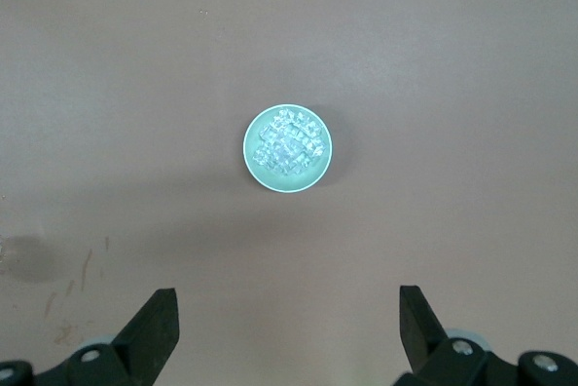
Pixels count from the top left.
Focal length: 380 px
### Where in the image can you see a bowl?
(255, 167)

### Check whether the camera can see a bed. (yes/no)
No.

